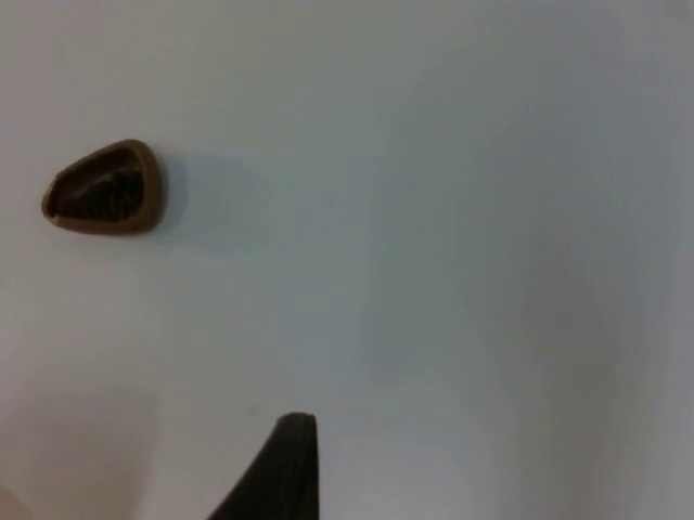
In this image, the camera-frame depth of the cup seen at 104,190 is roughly fifty-one centimetres.
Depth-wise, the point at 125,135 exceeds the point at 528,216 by eight centimetres.
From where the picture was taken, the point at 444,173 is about forty-eight centimetres away.
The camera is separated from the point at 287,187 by fifty centimetres.
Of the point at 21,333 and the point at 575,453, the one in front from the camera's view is the point at 575,453.
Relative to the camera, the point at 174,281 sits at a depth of forty-nine centimetres.
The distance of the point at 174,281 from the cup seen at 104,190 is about nine centimetres.
